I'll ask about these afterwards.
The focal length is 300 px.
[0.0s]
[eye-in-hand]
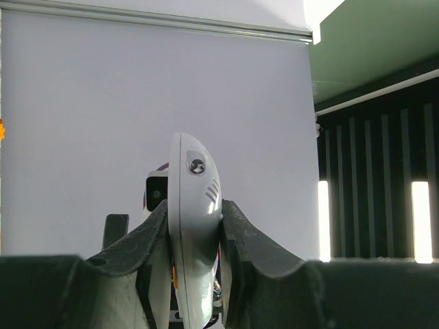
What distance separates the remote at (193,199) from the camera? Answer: roughly 10.7 centimeters
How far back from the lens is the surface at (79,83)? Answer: roughly 80.9 centimeters
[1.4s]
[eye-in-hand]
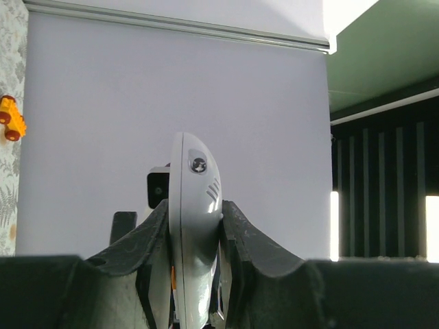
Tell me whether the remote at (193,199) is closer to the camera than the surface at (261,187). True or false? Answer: true
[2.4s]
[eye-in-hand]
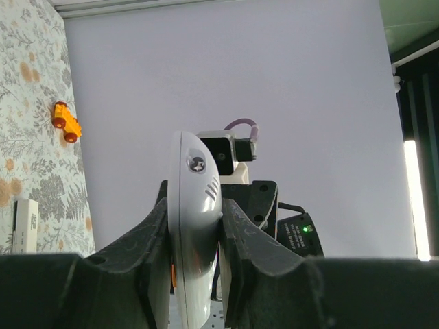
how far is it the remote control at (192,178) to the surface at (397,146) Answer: roughly 97.0 centimeters
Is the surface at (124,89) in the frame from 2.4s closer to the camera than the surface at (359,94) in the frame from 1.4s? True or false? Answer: true
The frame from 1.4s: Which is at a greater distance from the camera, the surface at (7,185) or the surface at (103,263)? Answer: the surface at (7,185)
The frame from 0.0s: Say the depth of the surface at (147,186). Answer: roughly 31.8 centimeters
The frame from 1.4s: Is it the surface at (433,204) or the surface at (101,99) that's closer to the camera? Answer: the surface at (101,99)
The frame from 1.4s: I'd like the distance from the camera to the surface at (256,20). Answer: roughly 91.6 centimeters
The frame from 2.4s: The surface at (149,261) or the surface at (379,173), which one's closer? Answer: the surface at (149,261)
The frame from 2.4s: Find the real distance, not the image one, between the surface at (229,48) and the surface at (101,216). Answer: roughly 61.9 centimeters
